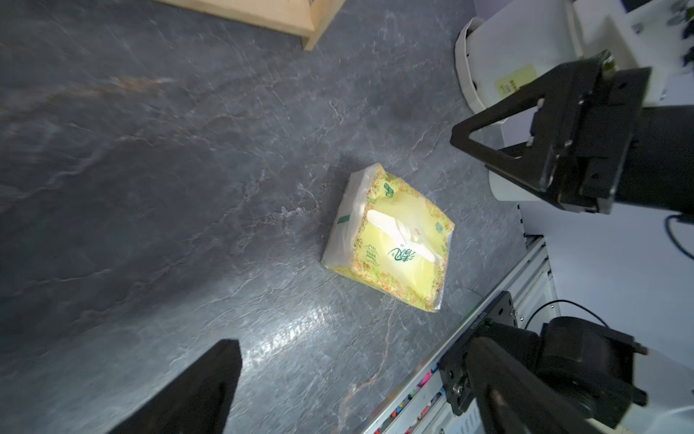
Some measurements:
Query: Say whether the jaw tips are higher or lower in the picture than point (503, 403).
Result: higher
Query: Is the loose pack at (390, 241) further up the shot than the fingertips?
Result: yes
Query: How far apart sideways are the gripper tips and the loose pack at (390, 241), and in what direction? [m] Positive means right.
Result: 0.035
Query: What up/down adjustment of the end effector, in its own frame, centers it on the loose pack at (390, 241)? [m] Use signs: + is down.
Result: 0.027
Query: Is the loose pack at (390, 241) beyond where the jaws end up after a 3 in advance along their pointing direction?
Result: yes
